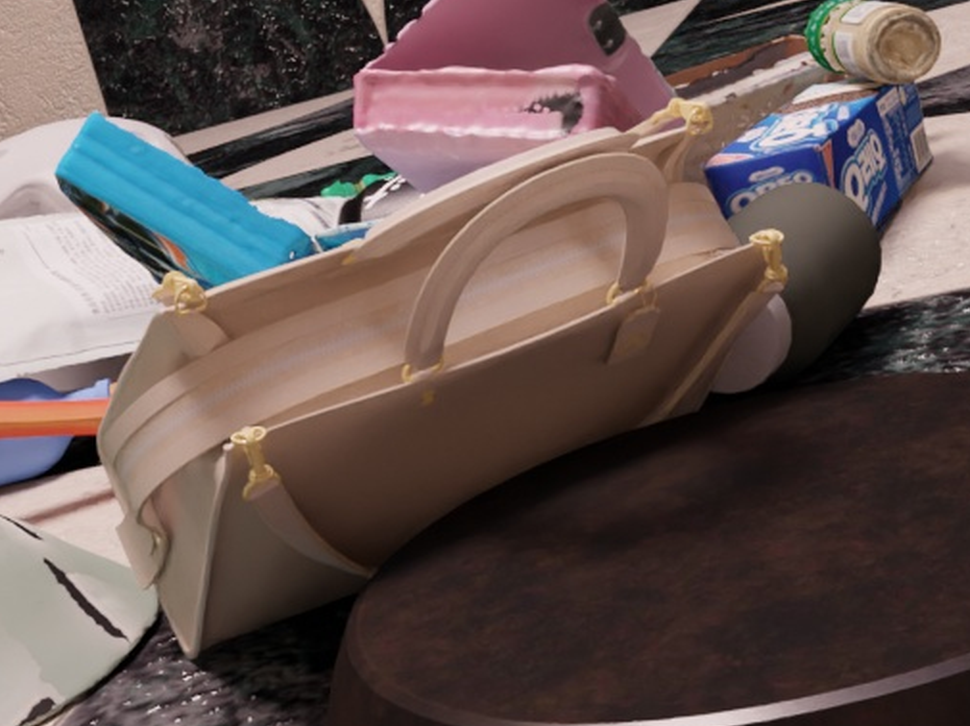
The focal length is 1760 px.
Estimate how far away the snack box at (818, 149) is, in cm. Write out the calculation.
Endpoints: (708, 162), (931, 160)
Actual span ~ 11.0 cm
Span in pixels = sqrt((931 - 708)**2 + (162 - 160)**2) = 223 px
Depth = focal length * actual span / span in pixels = 1760 * 11.0 / 223 = 86.8 cm
